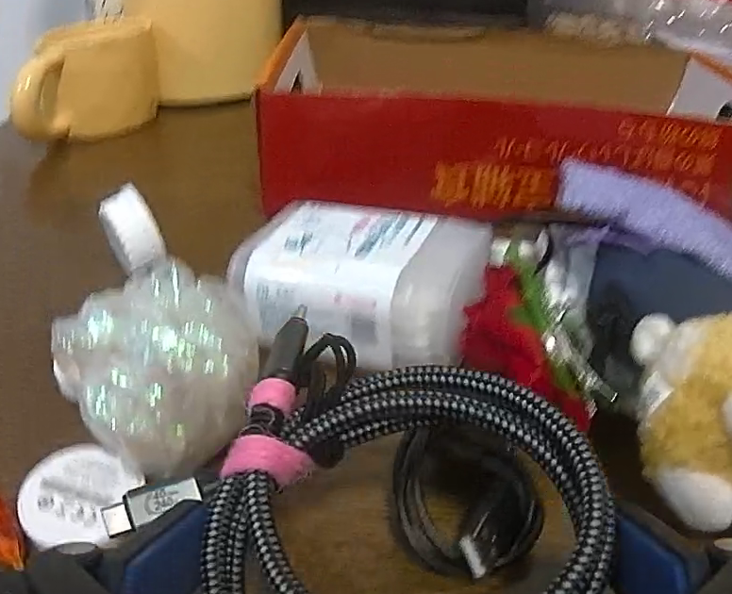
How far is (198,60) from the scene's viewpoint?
0.546m

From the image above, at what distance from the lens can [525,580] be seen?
174 millimetres

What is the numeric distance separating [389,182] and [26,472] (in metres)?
0.221

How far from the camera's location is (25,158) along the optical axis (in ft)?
1.548

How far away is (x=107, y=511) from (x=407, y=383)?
0.318ft

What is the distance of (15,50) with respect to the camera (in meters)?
0.818

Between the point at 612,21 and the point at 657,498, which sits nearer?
the point at 657,498

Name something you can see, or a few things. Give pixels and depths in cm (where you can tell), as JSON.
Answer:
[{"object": "iridescent bottle", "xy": [153, 358], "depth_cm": 18.9}, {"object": "labelled plastic bottle", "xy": [356, 273], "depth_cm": 23.5}, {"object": "thin black cable", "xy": [469, 509]}]

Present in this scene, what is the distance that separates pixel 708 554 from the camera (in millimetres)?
103

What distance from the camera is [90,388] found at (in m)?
0.187

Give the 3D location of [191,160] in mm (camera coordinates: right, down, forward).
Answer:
(-117, -91, 454)

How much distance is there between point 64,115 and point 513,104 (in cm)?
34.2

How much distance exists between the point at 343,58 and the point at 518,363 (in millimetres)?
395

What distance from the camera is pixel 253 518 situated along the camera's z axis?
0.135m

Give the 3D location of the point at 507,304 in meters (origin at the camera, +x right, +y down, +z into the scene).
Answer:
(0.044, 0.002, 0.217)

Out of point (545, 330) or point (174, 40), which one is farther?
point (174, 40)

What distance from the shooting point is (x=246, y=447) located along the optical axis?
0.149 m

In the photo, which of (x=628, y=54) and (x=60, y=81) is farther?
(x=628, y=54)
